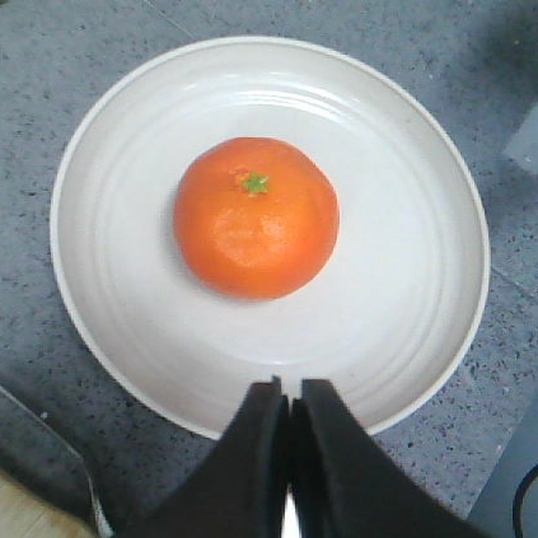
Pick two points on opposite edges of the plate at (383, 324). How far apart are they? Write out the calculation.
Physical size ≈ 19.8 cm
Edge pixels: (51, 241), (486, 230)
Size in the image = √((486 - 51)² + (241 - 230)²) = 435 px
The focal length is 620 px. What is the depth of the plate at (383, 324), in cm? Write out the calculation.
Depth = focal length · physical size / size in the image = 620 · 19.8 / 435 = 28.2 cm
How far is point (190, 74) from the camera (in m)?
0.31
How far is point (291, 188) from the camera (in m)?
0.25
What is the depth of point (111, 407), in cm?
26.6
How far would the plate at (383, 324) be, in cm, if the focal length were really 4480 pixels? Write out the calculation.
Depth = focal length · physical size / size in the image = 4480 · 19.8 / 435 = 203.9 cm
